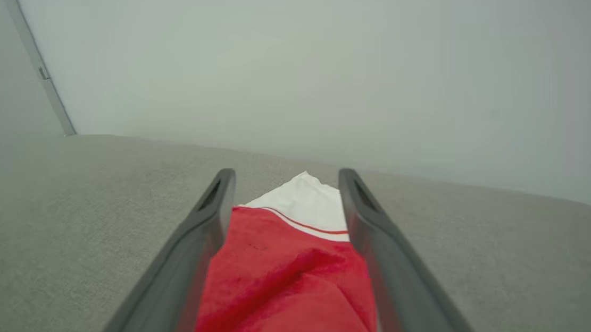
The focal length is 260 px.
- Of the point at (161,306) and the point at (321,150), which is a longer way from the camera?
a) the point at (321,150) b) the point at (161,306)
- a) the point at (321,150)
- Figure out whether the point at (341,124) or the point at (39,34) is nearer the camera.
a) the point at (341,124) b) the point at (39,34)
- a) the point at (341,124)
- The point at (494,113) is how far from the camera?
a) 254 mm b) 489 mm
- b) 489 mm
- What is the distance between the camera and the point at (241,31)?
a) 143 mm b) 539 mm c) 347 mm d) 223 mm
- b) 539 mm
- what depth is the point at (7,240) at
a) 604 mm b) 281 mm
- b) 281 mm
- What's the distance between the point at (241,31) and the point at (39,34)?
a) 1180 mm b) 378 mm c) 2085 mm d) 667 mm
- d) 667 mm
